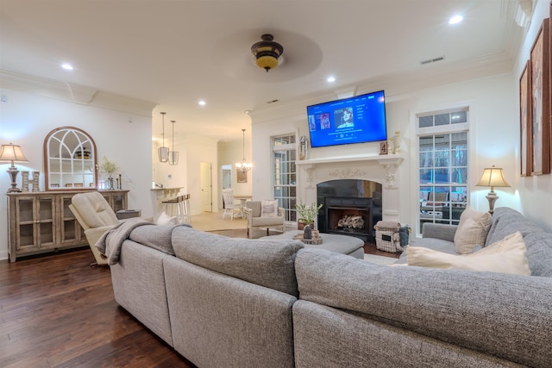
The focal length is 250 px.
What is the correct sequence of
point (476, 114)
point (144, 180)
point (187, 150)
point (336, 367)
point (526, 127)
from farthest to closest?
point (187, 150)
point (144, 180)
point (476, 114)
point (526, 127)
point (336, 367)

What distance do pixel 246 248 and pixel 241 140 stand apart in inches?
343

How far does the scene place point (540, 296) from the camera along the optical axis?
59cm

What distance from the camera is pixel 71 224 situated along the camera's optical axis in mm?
4199

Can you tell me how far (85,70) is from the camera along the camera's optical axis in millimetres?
3715

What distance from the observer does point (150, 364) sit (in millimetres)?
1571

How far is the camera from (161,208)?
21.4ft

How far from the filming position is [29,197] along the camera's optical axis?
3.72 metres

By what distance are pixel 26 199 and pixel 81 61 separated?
2.23m

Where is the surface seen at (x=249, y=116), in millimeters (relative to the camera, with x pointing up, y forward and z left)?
(1727, 6336, 675)

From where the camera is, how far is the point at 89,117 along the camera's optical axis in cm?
464

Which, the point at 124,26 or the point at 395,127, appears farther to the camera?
the point at 395,127

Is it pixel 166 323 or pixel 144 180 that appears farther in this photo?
pixel 144 180

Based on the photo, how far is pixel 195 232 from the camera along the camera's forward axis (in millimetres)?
1595

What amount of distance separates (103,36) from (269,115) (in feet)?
11.3

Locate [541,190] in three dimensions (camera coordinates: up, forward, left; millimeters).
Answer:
(-58, 2068, -2222)

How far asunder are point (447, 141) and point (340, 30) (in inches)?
101

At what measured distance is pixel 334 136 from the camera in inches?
189

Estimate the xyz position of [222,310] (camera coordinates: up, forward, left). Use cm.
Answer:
(-63, 122, 27)

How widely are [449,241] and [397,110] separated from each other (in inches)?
95.4

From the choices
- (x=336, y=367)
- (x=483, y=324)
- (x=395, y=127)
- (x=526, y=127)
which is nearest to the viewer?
(x=483, y=324)

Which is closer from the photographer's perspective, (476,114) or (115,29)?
(115,29)

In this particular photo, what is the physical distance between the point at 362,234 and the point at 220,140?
7.03 m
